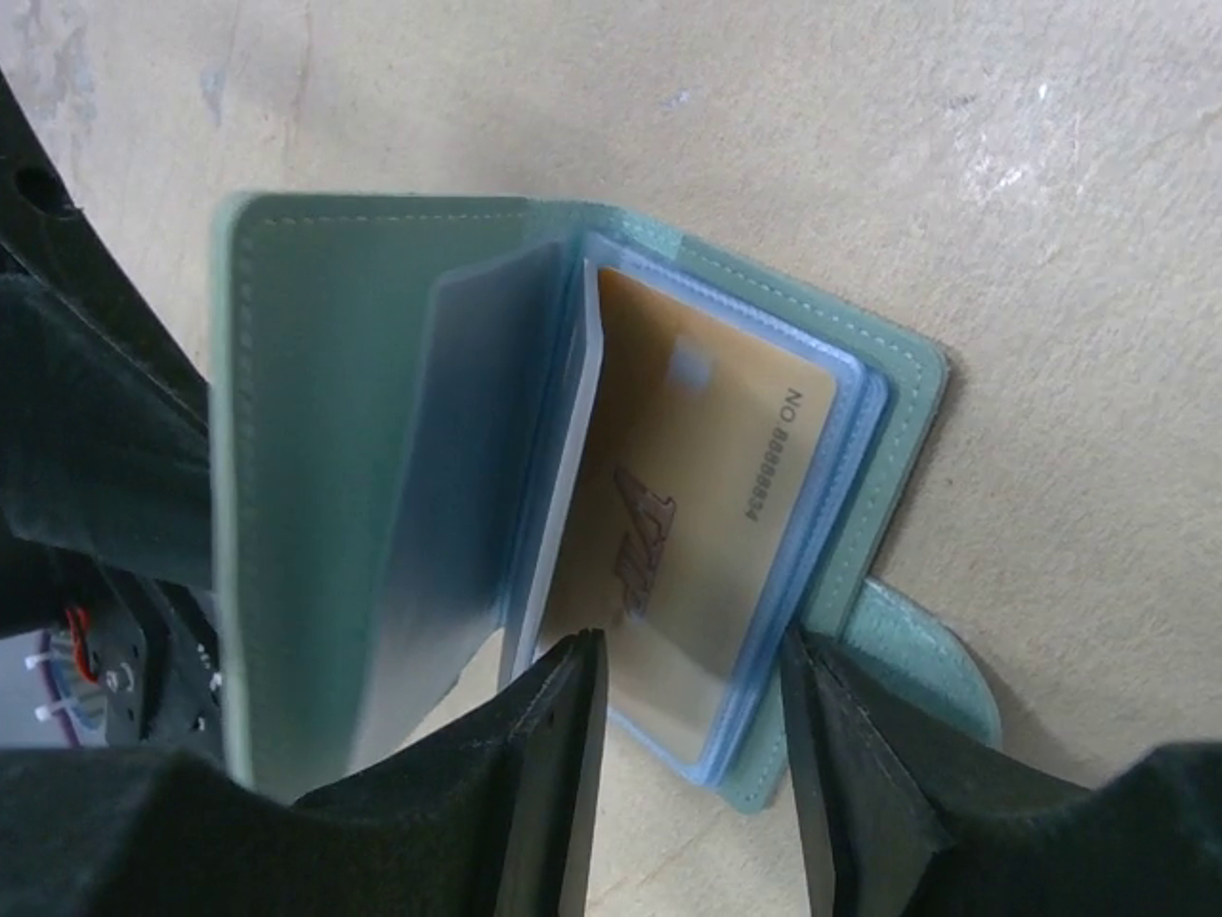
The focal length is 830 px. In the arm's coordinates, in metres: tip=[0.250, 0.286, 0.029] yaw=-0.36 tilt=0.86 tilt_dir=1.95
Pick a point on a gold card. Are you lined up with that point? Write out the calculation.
Gold card: pixel (686, 518)
Where the gripper would land, going straight down: (745, 647)
Gap right in the image ≈ -0.013 m
Gap up in the image ≈ 0.024 m
Image right, in the arm's axes = (cos(yaw), sin(yaw)) = (cos(-0.36), sin(-0.36)) = (0.936, -0.352)
Image up, in the arm's axes = (-sin(yaw), cos(yaw)) = (0.352, 0.936)
Move = gap right · image right + gap up · image up = -0.013 · (0.936, -0.352) + 0.024 · (0.352, 0.936) = (-0.004, 0.027) m
Target = tip + move = (0.250, 0.286) + (-0.004, 0.027) = (0.246, 0.313) m
Distance to move = √((-0.004)² + 0.027²) = 0.027 m
Lined up (within 0.02 m)? 0.027 ≥ 0.02, so no
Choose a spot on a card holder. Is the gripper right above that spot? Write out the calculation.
Card holder: pixel (304, 325)
Where the gripper would land, going straight down: (745, 647)
Gap right in the image ≈ -0.017 m
Gap up in the image ≈ 0.059 m
Image right, in the arm's axes = (cos(yaw), sin(yaw)) = (cos(-0.36), sin(-0.36)) = (0.936, -0.352)
Image up, in the arm's axes = (-sin(yaw), cos(yaw)) = (0.352, 0.936)
Move = gap right · image right + gap up · image up = -0.017 · (0.936, -0.352) + 0.059 · (0.352, 0.936) = (0.005, 0.061) m
Target = tip + move = (0.250, 0.286) + (0.005, 0.061) = (0.255, 0.347) m
Distance to move = √(0.005² + 0.061²) = 0.061 m
Lined up (within 0.02 m)? 0.061 ≥ 0.02, so no
